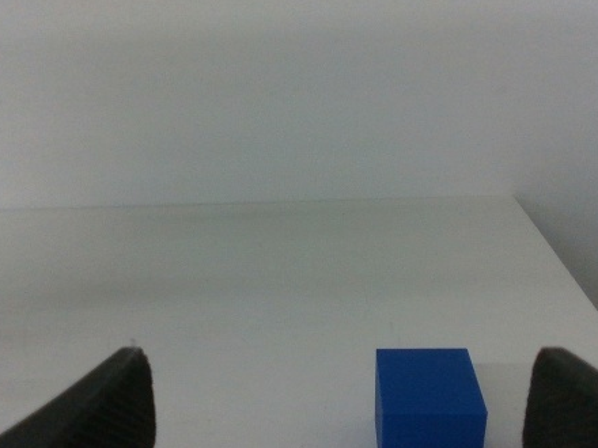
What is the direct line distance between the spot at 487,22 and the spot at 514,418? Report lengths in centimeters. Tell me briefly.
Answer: Taking depth into account, the spot at 487,22 and the spot at 514,418 are 36.9 centimeters apart.
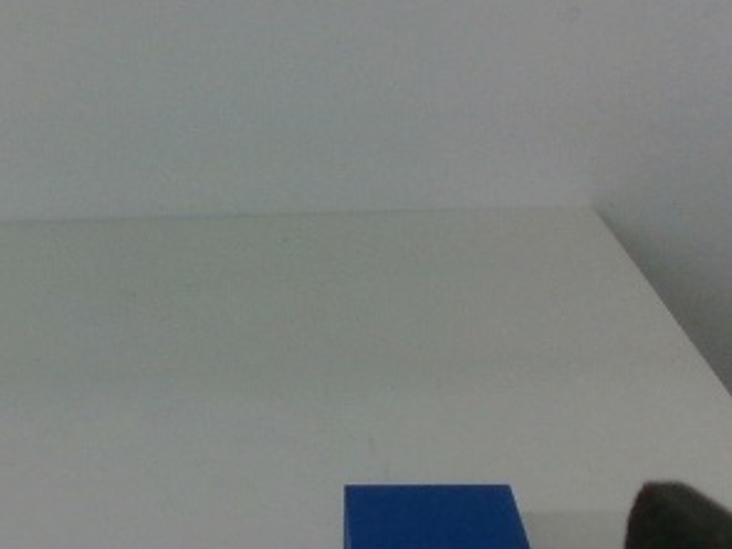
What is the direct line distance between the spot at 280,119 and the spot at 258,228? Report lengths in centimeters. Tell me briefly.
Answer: Taking depth into account, the spot at 280,119 and the spot at 258,228 are 6.3 centimeters apart.
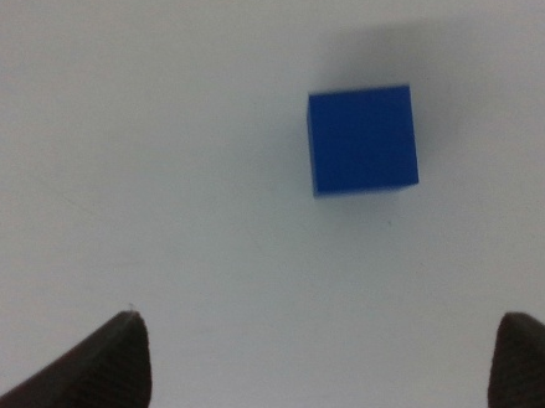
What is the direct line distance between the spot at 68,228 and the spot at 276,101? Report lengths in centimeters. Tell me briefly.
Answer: Taking depth into account, the spot at 68,228 and the spot at 276,101 are 13.7 centimeters apart.
